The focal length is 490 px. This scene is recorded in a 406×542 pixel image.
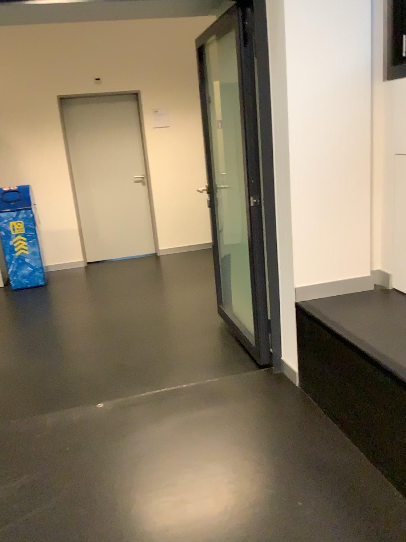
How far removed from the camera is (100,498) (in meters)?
1.97

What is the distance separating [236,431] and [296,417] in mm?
306

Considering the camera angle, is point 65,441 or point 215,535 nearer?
point 215,535

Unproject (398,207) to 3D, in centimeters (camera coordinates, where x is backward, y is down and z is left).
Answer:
(-252, -33, -101)

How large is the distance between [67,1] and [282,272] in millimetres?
1630

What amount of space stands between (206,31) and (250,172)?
116 cm

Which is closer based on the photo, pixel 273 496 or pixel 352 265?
pixel 273 496

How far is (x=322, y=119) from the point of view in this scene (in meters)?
2.36

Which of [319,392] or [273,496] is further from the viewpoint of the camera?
[319,392]

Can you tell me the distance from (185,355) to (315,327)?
45.2 inches

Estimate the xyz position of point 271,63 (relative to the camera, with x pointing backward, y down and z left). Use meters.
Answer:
(-2.34, -0.99, -0.33)

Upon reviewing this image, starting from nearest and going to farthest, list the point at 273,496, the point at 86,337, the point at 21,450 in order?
the point at 273,496
the point at 21,450
the point at 86,337

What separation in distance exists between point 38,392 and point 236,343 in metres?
1.32

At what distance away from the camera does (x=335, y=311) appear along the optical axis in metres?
2.38

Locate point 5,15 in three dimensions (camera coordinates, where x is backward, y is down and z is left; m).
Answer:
(-2.52, -1.33, 1.03)

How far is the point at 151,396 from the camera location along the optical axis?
2.73 meters

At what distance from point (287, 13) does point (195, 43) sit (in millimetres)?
1286

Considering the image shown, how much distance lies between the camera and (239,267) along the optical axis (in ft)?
11.3

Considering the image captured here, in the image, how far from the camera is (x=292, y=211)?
2439mm

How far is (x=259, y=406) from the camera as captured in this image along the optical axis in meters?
2.53

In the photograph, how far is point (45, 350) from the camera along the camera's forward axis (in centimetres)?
358

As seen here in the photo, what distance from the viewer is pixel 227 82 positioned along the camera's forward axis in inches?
121

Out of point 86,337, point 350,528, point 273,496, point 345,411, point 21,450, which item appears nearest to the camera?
point 350,528
